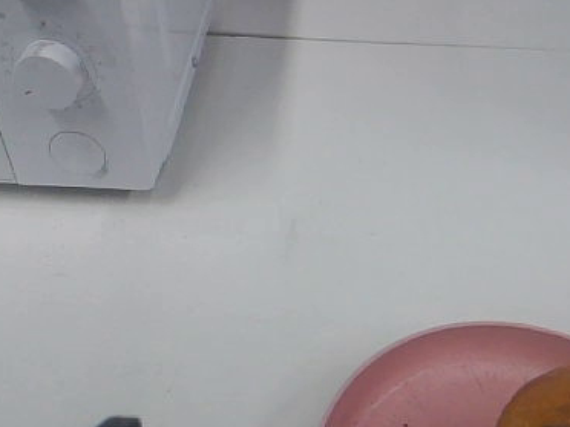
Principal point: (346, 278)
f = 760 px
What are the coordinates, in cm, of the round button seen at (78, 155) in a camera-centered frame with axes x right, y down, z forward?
-17.5, -7.9, 50.4
